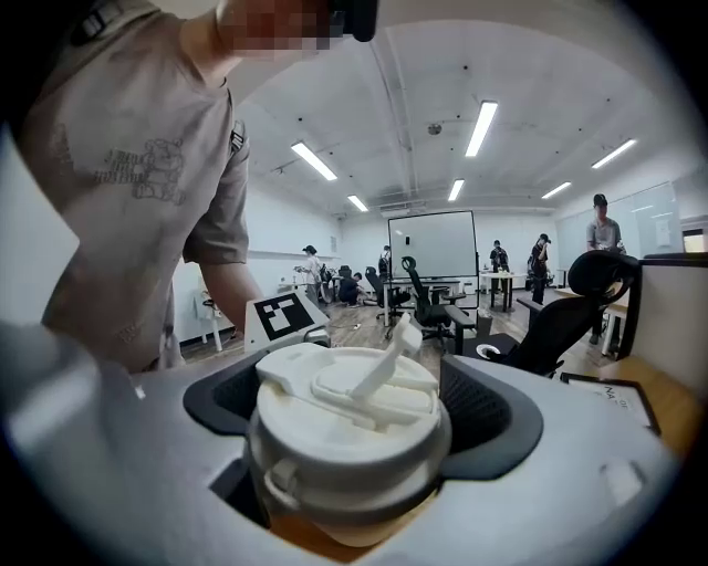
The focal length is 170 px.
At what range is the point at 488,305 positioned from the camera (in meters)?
3.34

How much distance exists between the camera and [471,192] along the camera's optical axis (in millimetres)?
4451

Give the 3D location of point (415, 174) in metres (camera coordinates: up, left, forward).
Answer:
(2.849, -1.694, 3.987)

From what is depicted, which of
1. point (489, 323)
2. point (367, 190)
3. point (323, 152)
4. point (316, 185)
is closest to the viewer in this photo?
point (489, 323)

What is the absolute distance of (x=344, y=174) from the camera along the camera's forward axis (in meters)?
3.91

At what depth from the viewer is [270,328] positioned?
6.59 inches

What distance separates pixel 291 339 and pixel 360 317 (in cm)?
342.2

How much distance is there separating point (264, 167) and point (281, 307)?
4.18 metres

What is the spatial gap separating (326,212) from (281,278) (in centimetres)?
320.8

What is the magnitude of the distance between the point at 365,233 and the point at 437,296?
426.5 centimetres

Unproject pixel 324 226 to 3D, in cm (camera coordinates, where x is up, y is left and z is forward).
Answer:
(186.5, 101.3, 575.9)

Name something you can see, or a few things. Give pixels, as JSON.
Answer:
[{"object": "lid", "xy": [349, 415]}]

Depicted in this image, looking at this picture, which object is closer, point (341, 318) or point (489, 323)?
point (489, 323)

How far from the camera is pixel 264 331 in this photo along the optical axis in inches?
6.44

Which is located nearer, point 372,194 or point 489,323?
point 489,323

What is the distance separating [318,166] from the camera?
2.66 metres

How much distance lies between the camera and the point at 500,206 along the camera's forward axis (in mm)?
4301

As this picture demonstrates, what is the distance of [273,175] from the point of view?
335.7cm
